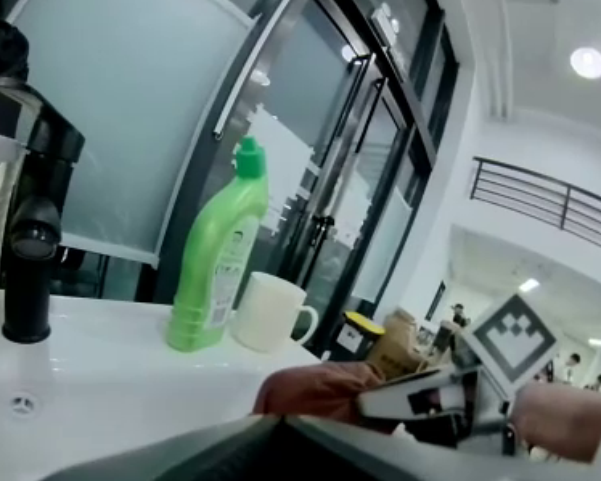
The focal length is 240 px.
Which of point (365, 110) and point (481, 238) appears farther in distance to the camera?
point (481, 238)

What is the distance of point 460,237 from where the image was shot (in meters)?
4.024

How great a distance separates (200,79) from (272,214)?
0.769m

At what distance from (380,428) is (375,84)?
212.6 cm

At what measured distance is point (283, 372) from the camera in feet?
0.816

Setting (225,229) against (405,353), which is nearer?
(225,229)

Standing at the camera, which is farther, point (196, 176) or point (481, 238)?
point (481, 238)

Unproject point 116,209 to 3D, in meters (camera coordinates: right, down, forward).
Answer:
(-0.727, -0.155, 0.831)

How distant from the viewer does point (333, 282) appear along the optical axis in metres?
2.121

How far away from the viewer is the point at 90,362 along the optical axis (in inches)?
5.69

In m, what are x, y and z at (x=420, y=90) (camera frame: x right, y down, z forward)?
(1.276, -1.634, 2.398)

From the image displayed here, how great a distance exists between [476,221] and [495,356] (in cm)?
434.2

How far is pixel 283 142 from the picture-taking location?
1.329 metres

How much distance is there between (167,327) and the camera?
22.5cm

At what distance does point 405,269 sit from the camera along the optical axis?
2.873 m

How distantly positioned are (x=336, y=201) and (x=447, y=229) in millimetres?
2642

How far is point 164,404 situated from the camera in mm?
180
